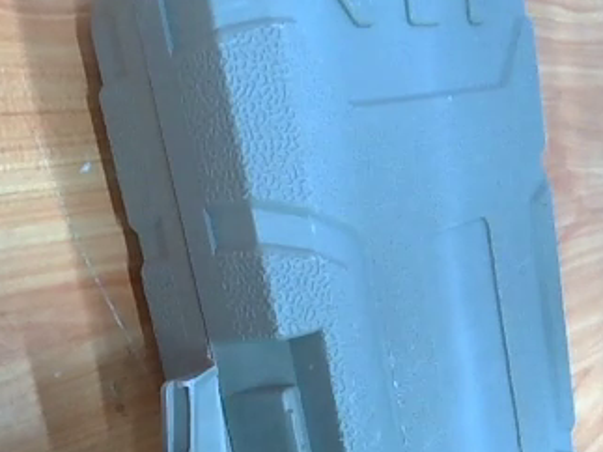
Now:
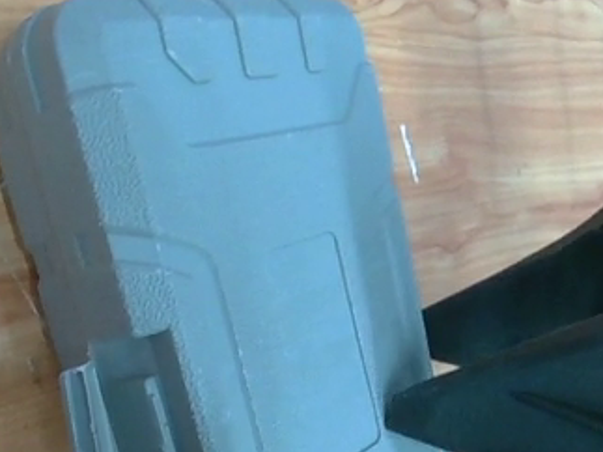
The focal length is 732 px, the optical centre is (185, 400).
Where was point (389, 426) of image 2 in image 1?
moved
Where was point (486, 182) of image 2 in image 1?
[583, 173]
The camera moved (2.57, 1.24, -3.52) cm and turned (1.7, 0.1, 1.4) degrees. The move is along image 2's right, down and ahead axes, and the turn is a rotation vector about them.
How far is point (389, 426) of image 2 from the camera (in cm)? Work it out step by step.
Match in image 1: it moved, so can't triangulate
Estimated depth ≈ 22.4 cm
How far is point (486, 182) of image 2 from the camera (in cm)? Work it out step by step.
Match in image 1: (583, 173)
Lens distortion: small
Without the rotation = (583, 173) rotated by (-1.7, -0.1, -1.4) degrees = (572, 187)
Disparity in x = 572 - 486 = 86 px
Pixels from centre = 572 - 185 = 387 px
Depth = (focal length · move right - pixels from centre · move ahead) / disparity = (732 · 2.57 - 387 · (-3.52)) / 86 = (1881.24 - (-1362.24)) / 86 = 3243.48 / 86 = 37.7 cm
